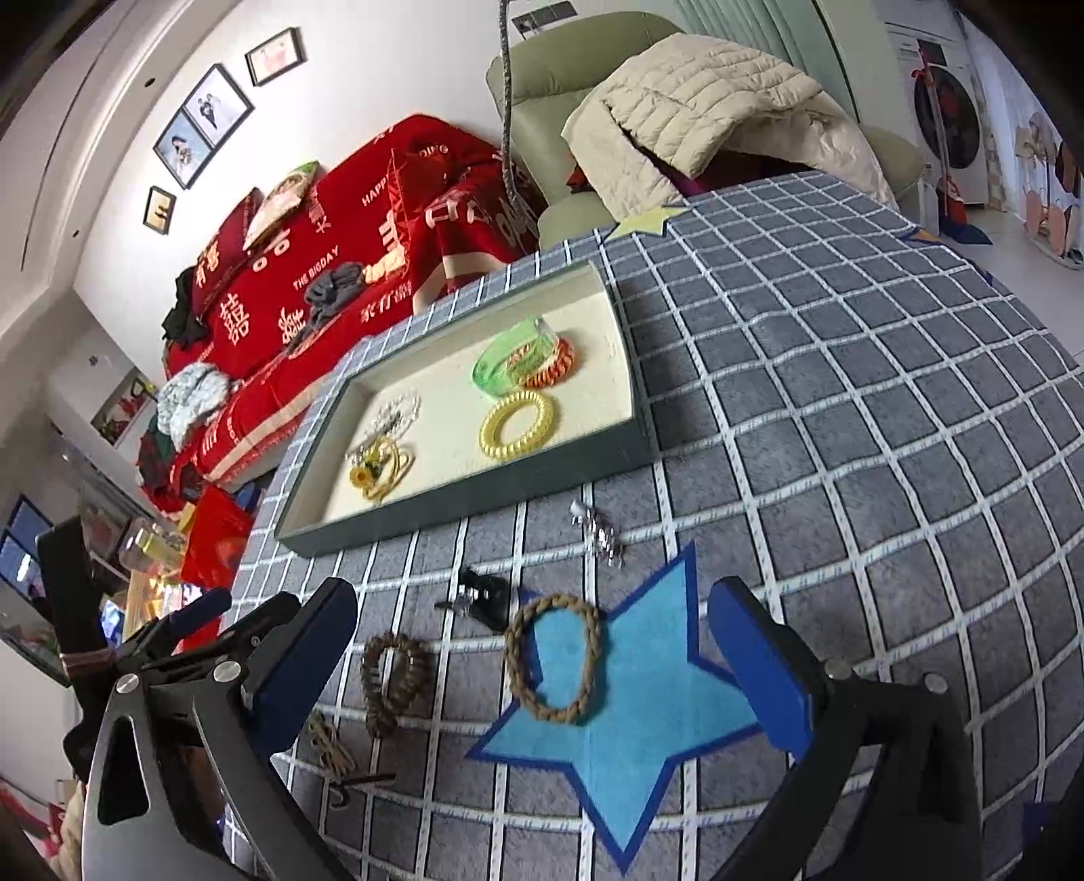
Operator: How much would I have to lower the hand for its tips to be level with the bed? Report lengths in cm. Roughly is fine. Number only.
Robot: 6
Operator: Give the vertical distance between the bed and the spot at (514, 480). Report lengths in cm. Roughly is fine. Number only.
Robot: 2
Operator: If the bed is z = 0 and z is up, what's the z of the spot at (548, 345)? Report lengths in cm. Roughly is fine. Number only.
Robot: 2
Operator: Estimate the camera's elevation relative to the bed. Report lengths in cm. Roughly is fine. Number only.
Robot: 17
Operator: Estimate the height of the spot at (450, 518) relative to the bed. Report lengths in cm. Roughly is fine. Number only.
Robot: 0
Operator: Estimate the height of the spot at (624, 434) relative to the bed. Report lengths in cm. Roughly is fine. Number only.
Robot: 3
